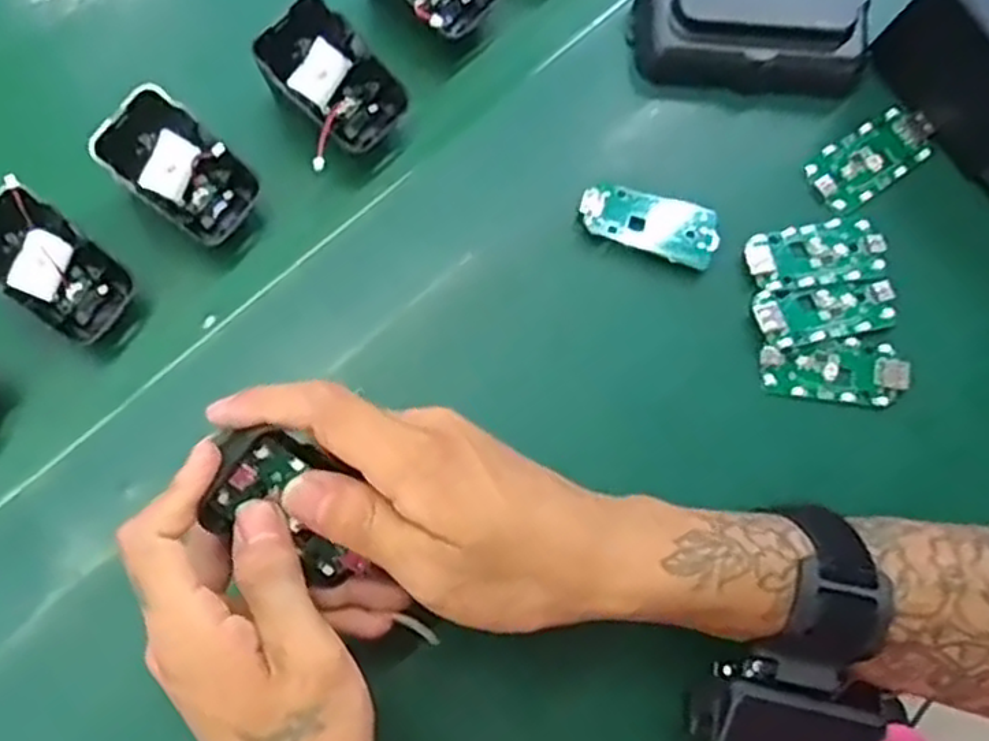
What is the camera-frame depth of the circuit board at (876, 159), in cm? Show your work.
Edge pixels: (815, 195), (924, 120)
Actual size across the line of sight ≈ 6.3 cm
Apparent size = √((924 − 815)² + (195 − 120)²) = 132 px
Focal length ≈ 860 px
Distance = focal length × actual size / apparent size = 860 × 6.3 / 132 = 41.0 cm
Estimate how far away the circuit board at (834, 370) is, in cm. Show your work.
Edge pixels: (758, 363), (911, 378)
Actual size across the line of sight ≈ 7.0 cm
Apparent size = √((911 − 758)² + (378 − 363)²) = 154 px
Distance = focal length × actual size / apparent size = 860 × 7.0 / 154 = 39.1 cm
